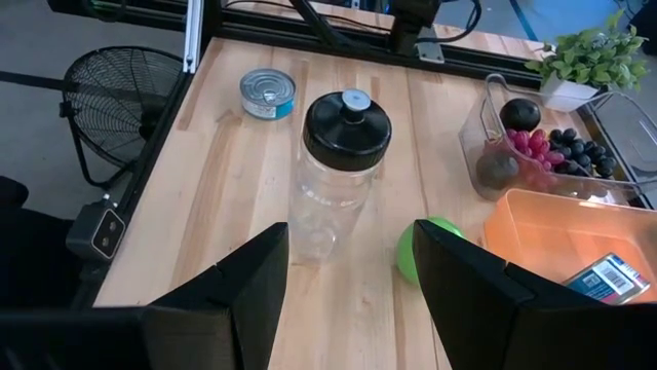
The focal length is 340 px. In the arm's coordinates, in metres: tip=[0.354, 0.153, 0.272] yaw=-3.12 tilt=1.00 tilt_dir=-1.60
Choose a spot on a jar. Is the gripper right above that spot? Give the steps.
Jar: pixel (344, 176)
Going straight down, the gripper lands at: (313, 367)
Error right in the picture ≈ 0.011 m
Error up in the picture ≈ 0.107 m
Picture right, in the arm's axes = (cos(yaw), sin(yaw)) = (cos(-3.12), sin(-3.12)) = (-1.000, -0.022)
Picture up, in the arm's axes = (-sin(yaw), cos(yaw)) = (0.022, -1.000)
Move = error right × picture right + error up × picture up = 0.011 × (-1.000, -0.022) + 0.107 × (0.022, -1.000) = (-0.009, -0.107) m
Goal = tip + move = (0.354, 0.153) + (-0.009, -0.107) = (0.345, 0.046) m
Length of the move = √((-0.009)² + (-0.107)²) = 0.107 m
Lined up (within 0.02 m)? 0.107 ≥ 0.02, so no
